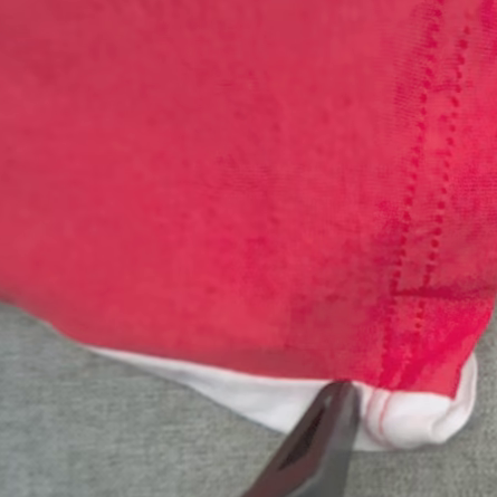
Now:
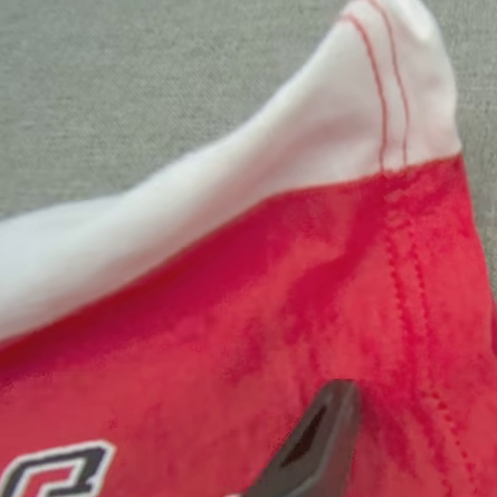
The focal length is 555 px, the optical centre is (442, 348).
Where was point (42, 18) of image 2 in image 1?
out of view
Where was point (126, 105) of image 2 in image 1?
out of view
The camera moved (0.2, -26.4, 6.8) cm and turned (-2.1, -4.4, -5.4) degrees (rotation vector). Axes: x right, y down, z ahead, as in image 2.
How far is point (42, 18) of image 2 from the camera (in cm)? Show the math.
Match in image 1: out of view, so can't triangulate
Depth by eye ≈ 16.8 cm
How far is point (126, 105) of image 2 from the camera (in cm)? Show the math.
Match in image 1: out of view, so can't triangulate
Depth by eye ≈ 14.4 cm
